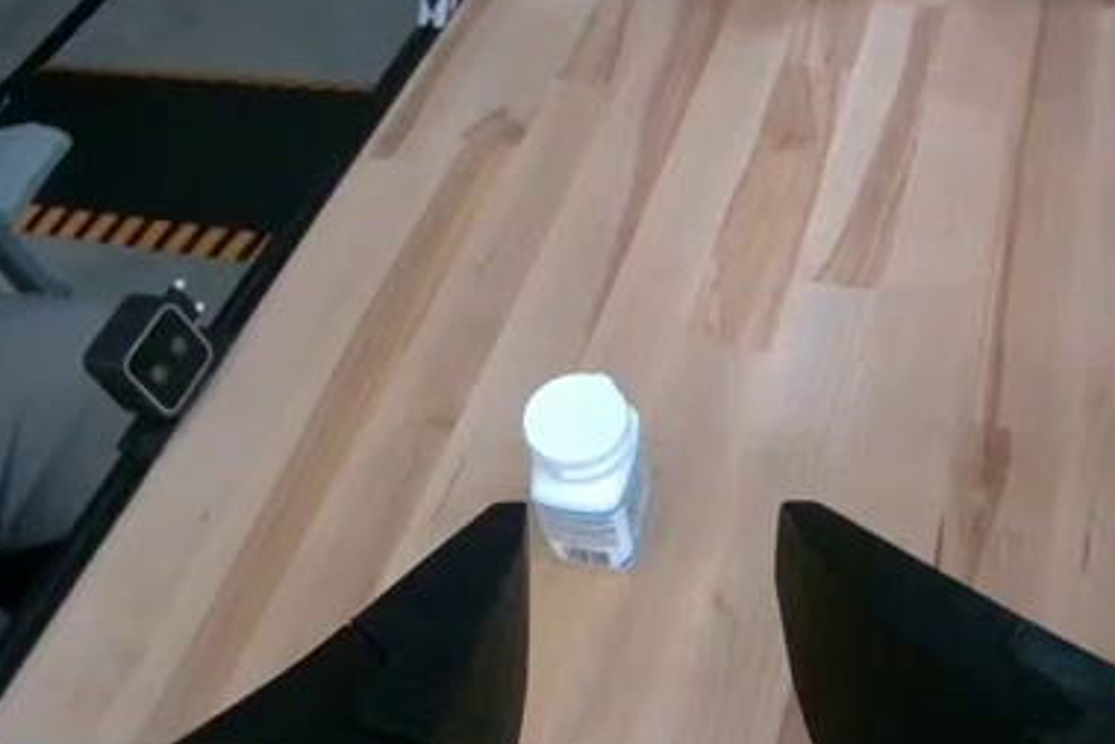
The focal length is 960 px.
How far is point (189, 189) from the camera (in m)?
2.045
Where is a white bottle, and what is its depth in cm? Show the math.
Position in the image: (583, 469)
Opposite edges: (531, 471), (642, 471)
Size in pixels = 642 − 531 = 111 px
True size ≈ 4.2 cm
Distance from the camera = focal length × true size ÷ size in pixels = 960 × 4.2 ÷ 111 = 36.3 cm
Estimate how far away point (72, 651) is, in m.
0.422
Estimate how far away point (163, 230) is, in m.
1.980
